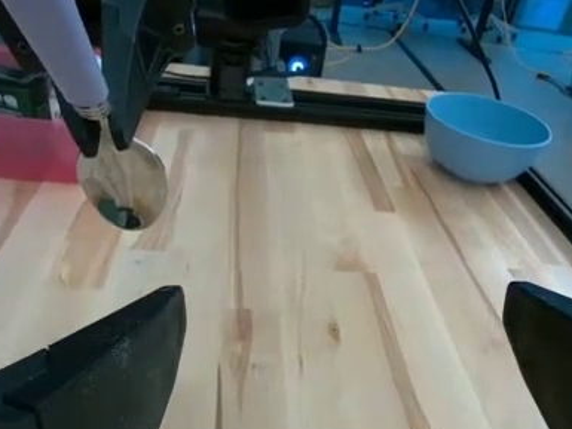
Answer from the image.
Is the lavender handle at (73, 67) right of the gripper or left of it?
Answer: left
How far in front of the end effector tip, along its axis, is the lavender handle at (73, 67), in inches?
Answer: 1.8
